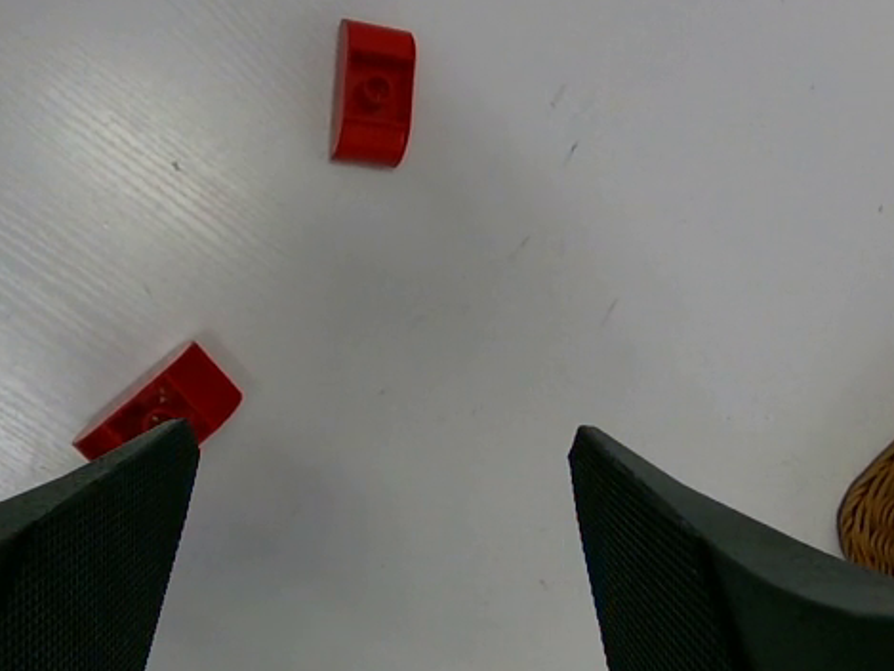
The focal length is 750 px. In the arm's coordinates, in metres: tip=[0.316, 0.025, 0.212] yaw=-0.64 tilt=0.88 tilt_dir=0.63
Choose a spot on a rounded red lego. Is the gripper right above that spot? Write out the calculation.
Rounded red lego: pixel (376, 90)
Spot straight below the gripper: (245, 360)
Gap right in the picture ≈ 0.054 m
Gap up in the picture ≈ 0.121 m
Picture right, in the arm's axes = (cos(yaw), sin(yaw)) = (cos(-0.64), sin(-0.64)) = (0.802, -0.597)
Picture up, in the arm's axes = (-sin(yaw), cos(yaw)) = (0.597, 0.802)
Move = gap right * picture right + gap up * picture up = 0.054 * (0.802, -0.597) + 0.121 * (0.597, 0.802) = (0.116, 0.065) m
Goal = tip + move = (0.316, 0.025) + (0.116, 0.065) = (0.432, 0.090) m
Distance to move = sqrt(0.116^2 + 0.065^2) = 0.133 m
Lined up (within 0.02 m)? 0.133 >= 0.02, so no
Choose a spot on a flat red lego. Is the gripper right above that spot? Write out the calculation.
Flat red lego: pixel (159, 405)
Spot straight below the gripper: (245, 360)
Gap right in the picture ≈ -0.038 m
Gap up in the picture ≈ -0.014 m
Picture right, in the arm's axes = (cos(yaw), sin(yaw)) = (cos(-0.64), sin(-0.64)) = (0.802, -0.597)
Picture up, in the arm's axes = (-sin(yaw), cos(yaw)) = (0.597, 0.802)
Move = gap right * picture right + gap up * picture up = -0.038 * (0.802, -0.597) + (-0.014) * (0.597, 0.802) = (-0.039, 0.011) m
Goal = tip + move = (0.316, 0.025) + (-0.039, 0.011) = (0.277, 0.036) m
Distance to move = sqrt((-0.039)^2 + 0.011^2) = 0.041 m
Lined up (within 0.02 m)? 0.041 >= 0.02, so no
